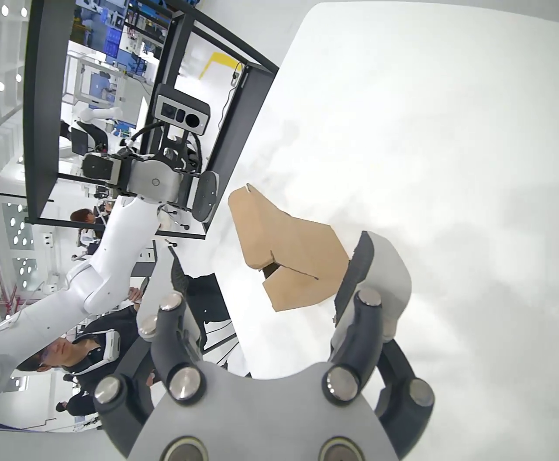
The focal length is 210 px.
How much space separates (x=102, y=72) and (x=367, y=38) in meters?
4.934

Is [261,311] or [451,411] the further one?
[261,311]

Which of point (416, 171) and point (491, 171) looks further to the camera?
point (416, 171)

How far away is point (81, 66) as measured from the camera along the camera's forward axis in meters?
3.115

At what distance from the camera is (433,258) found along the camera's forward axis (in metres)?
0.202

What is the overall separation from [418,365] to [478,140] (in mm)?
224

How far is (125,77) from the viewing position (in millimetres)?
3497

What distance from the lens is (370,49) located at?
0.273m

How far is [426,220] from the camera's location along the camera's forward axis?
21.0 cm

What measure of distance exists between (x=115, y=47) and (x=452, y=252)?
494.8 centimetres

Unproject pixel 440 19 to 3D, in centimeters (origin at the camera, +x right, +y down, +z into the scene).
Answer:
(19.0, -23.6, 20.6)

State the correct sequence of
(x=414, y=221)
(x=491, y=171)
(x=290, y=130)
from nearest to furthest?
(x=491, y=171) < (x=414, y=221) < (x=290, y=130)

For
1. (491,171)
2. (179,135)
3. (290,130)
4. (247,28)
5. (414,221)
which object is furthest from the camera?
(247,28)

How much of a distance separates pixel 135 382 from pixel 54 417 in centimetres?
551.4

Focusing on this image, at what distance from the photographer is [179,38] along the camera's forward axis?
0.536m

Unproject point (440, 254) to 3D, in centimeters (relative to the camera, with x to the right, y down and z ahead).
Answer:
(16.3, 2.5, 19.7)

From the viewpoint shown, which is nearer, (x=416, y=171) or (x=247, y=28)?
(x=416, y=171)

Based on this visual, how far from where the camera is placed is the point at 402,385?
6.7 centimetres

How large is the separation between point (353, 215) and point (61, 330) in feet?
2.051

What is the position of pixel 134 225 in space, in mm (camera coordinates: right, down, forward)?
(-280, -4, 419)

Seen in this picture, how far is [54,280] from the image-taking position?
4049 millimetres

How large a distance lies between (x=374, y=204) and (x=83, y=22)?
190.99 inches

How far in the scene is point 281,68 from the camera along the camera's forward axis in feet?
1.408
